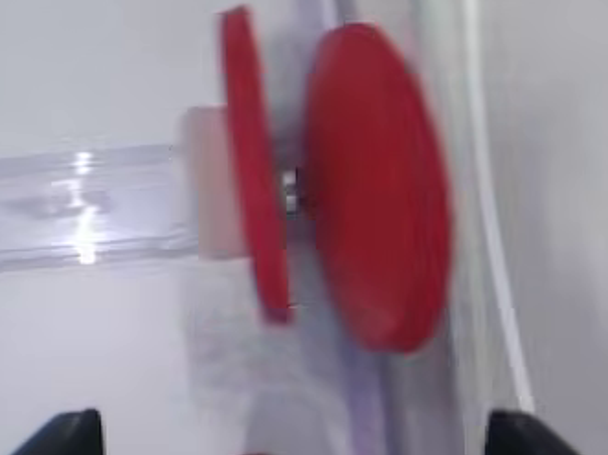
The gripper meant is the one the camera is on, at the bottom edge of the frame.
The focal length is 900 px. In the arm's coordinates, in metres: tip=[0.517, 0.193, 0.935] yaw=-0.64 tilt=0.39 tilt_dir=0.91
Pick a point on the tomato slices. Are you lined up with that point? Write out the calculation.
Tomato slices: at (377, 189)
Spot straight below the gripper: (283, 337)
Offset right in the picture ≈ 0.020 m
Offset up in the picture ≈ 0.040 m
Picture right, in the arm's axes = (cos(yaw), sin(yaw)) = (cos(-0.64), sin(-0.64)) = (0.802, -0.597)
Picture up, in the arm's axes = (-sin(yaw), cos(yaw)) = (0.597, 0.802)
Move = offset right · picture right + offset up · picture up = 0.020 · (0.802, -0.597) + 0.040 · (0.597, 0.802) = (0.040, 0.020) m
Goal = tip + move = (0.517, 0.193) + (0.040, 0.020) = (0.557, 0.213) m
Length of the move = √(0.040² + 0.020²) = 0.045 m
Lined up (within 0.02 m)? 0.045 ≥ 0.02, so no
